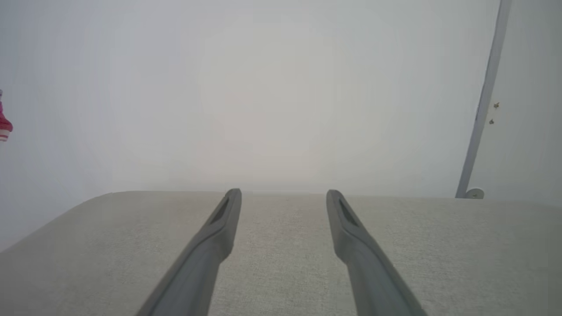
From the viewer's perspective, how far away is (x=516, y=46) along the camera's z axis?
436mm

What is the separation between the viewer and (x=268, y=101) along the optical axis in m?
0.53

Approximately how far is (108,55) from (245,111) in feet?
1.35

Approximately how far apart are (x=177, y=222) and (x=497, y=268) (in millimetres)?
465

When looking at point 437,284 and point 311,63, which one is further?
point 311,63

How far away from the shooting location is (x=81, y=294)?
275mm

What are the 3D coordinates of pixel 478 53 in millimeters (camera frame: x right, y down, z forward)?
(389, -206, 415)

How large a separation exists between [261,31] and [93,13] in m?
0.46

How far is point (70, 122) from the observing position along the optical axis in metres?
0.70

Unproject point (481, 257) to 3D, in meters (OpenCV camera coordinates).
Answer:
(0.244, 0.123, 0.257)

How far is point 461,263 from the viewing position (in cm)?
25.2

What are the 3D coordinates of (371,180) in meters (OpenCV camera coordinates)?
(0.228, 0.059, 0.553)

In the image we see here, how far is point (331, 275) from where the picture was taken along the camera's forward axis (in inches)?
10.10

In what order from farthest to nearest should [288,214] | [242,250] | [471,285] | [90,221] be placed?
[90,221] → [288,214] → [242,250] → [471,285]

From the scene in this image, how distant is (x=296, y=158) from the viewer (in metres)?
0.57

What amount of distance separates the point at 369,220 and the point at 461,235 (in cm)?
12.0

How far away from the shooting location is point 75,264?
32.8 cm

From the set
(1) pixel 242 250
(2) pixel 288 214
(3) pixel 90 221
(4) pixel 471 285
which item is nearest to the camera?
(4) pixel 471 285

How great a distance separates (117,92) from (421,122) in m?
0.80

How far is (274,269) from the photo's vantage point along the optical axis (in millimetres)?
273

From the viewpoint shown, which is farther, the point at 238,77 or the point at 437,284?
the point at 238,77

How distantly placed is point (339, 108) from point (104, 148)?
756 millimetres

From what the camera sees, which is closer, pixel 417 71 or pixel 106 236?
pixel 106 236
